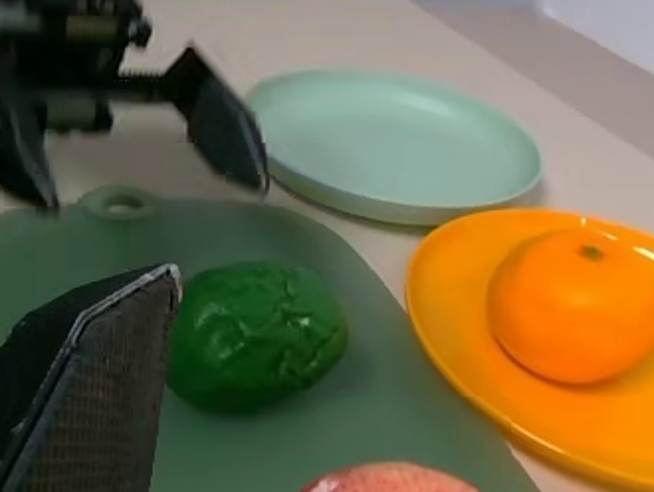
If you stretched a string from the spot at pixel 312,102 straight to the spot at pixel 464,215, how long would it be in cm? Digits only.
17.3
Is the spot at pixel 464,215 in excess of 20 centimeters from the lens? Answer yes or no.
yes
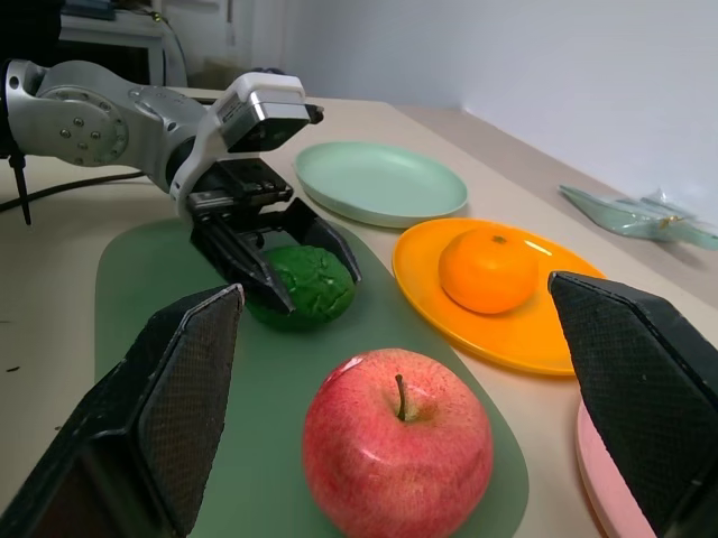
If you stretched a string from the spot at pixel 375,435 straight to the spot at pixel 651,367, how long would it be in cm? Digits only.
10.6
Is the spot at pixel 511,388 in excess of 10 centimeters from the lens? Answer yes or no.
yes
